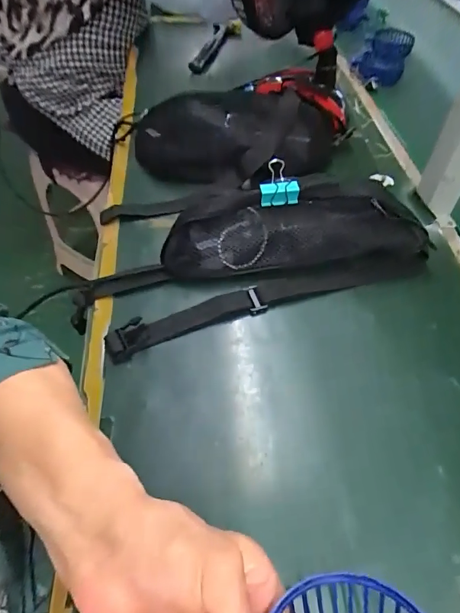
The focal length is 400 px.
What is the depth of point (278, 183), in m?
0.424
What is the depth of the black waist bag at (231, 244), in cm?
43.6
